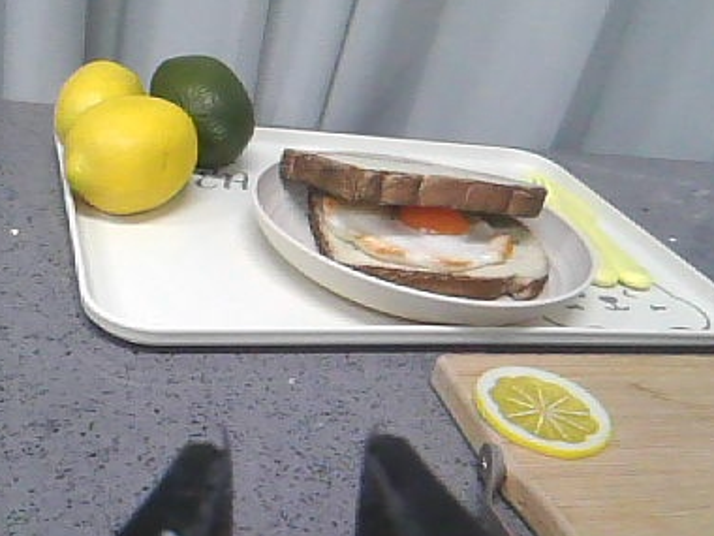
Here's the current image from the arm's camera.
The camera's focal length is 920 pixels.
Which one is more distant from the lens: pixel 130,535 or pixel 297,346? I'd go with pixel 297,346.
How far does the camera sit from pixel 173,486? About 10.2 cm from the camera.
Is pixel 470,520 farther from the camera than pixel 109,318? (yes/no) no
Tell me the distance from the viewpoint to pixel 207,296. The depth is 46.1 cm.
Work out how far pixel 483,313 is from the camera's viewpoint. It's roughly 45.9 cm from the lens.
